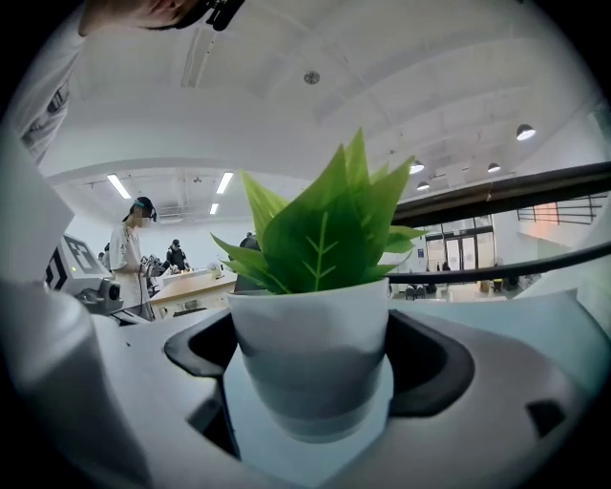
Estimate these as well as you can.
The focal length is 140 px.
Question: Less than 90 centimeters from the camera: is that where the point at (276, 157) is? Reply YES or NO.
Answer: NO

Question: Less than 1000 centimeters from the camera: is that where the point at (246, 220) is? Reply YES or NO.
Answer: YES

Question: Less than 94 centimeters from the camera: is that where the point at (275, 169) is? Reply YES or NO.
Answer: NO

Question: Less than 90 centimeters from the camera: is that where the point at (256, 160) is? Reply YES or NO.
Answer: NO

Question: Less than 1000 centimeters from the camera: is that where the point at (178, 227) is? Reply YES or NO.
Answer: YES

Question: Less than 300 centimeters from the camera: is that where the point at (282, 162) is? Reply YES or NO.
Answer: YES

